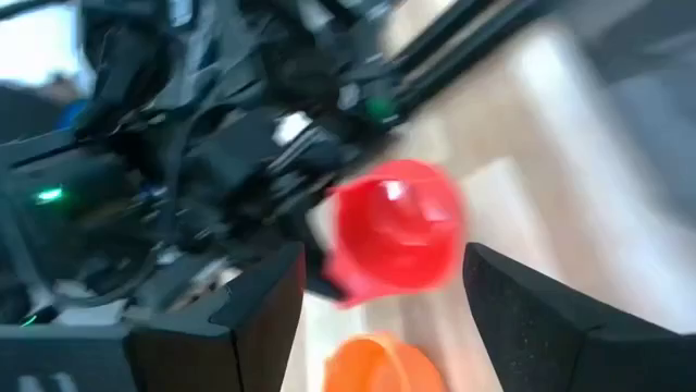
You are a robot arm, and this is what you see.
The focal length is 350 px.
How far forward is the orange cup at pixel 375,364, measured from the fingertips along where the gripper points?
130 mm.

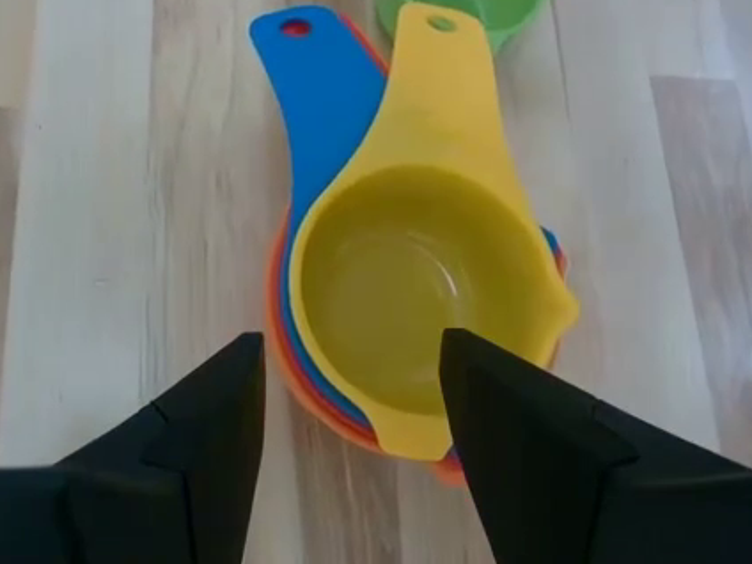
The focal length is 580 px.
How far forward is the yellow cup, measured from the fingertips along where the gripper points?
63 mm.

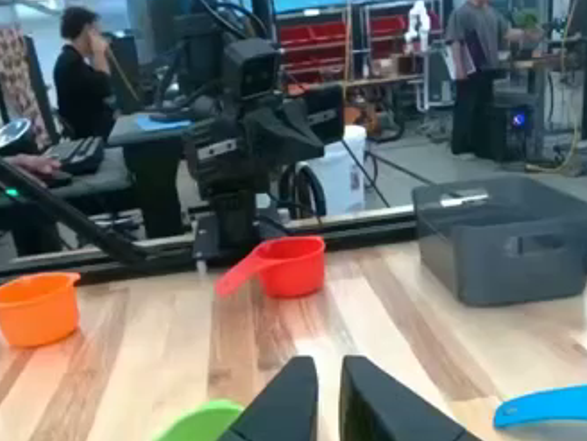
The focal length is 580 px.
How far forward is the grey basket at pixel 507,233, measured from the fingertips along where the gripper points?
385 mm.

